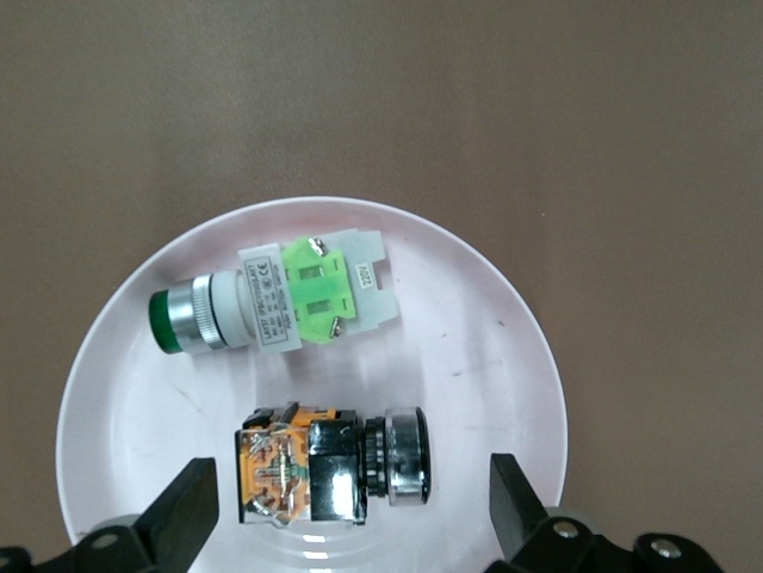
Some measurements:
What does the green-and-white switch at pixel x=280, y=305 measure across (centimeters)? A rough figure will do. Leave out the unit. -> 4
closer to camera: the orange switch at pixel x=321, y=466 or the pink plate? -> orange switch
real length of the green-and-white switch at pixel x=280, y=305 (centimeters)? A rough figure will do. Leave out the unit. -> 8
